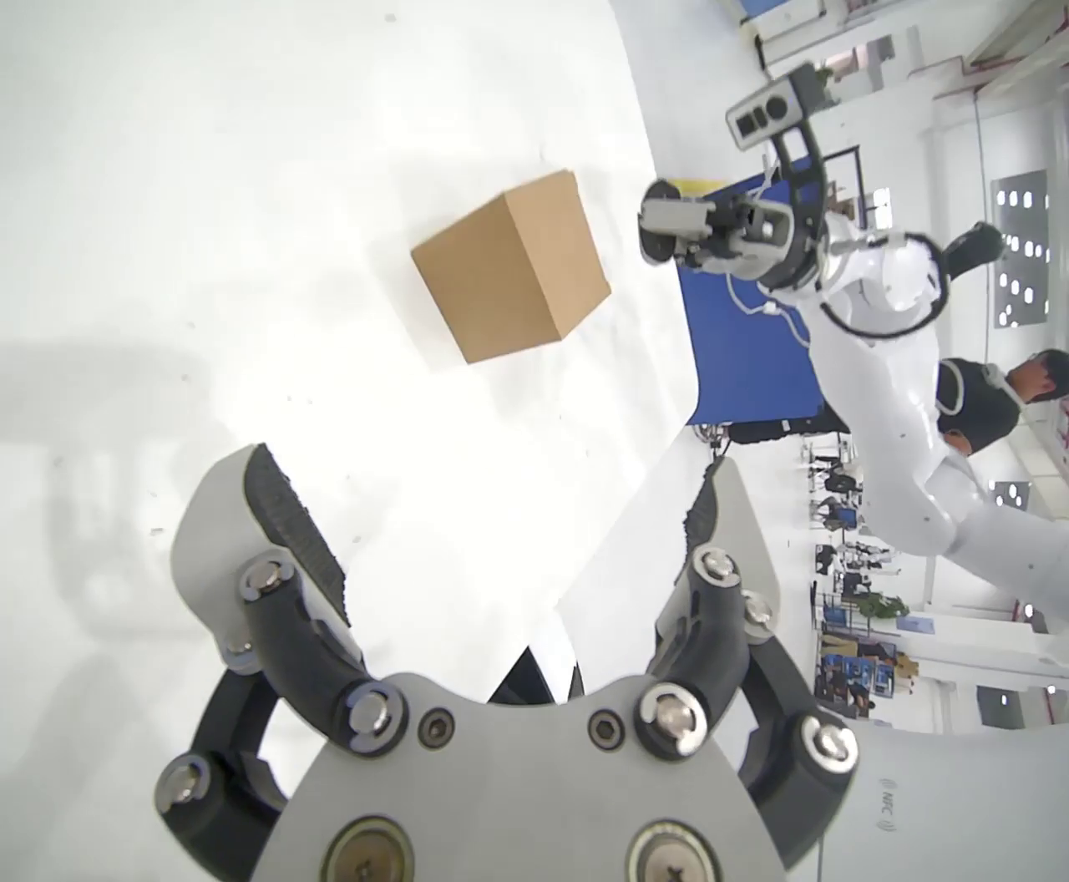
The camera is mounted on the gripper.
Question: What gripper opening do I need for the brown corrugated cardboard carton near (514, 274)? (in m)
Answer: Around 0.110 meters, I'd say.

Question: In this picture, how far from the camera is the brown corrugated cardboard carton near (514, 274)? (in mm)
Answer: Looks like 228 millimeters.

